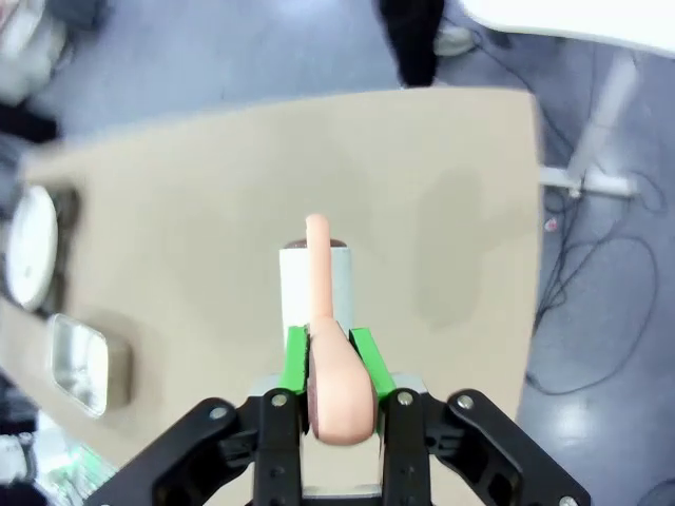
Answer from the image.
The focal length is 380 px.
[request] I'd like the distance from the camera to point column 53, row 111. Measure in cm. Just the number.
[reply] 256.8
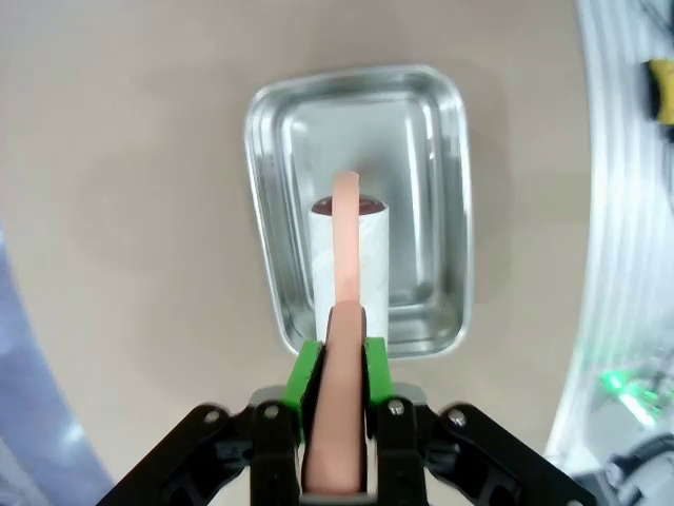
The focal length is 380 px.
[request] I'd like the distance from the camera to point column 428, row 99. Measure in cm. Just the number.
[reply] 24.1
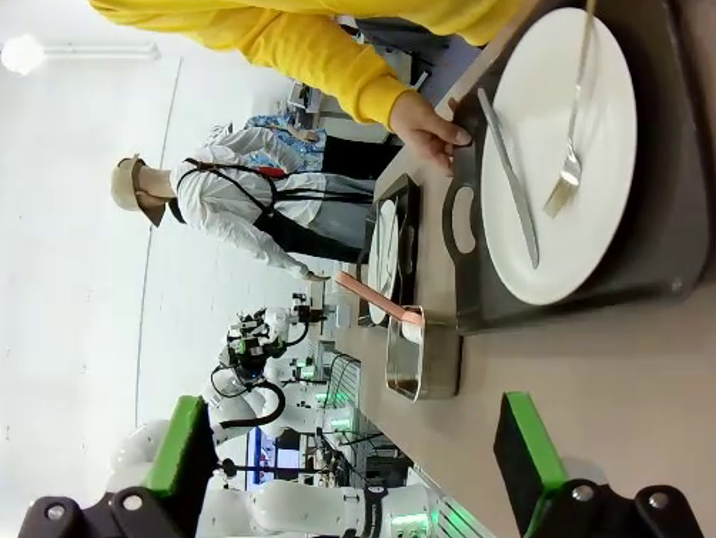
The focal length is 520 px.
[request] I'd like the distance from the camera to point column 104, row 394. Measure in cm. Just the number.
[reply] 480.6
